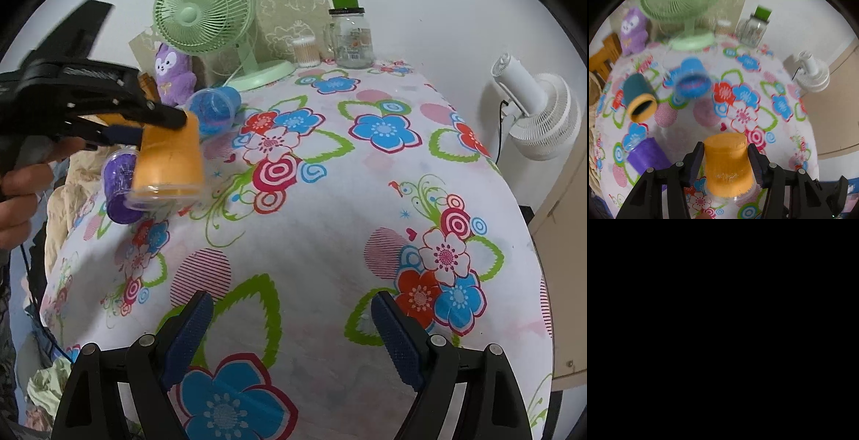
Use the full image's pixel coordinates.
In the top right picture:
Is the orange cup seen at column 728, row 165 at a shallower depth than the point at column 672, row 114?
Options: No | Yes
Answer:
Yes
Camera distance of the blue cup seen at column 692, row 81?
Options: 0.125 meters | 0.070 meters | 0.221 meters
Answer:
0.221 meters
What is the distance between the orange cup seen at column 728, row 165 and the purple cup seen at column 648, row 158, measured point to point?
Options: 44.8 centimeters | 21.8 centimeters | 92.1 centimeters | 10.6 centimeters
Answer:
10.6 centimeters
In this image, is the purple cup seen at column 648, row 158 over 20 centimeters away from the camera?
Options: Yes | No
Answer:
No
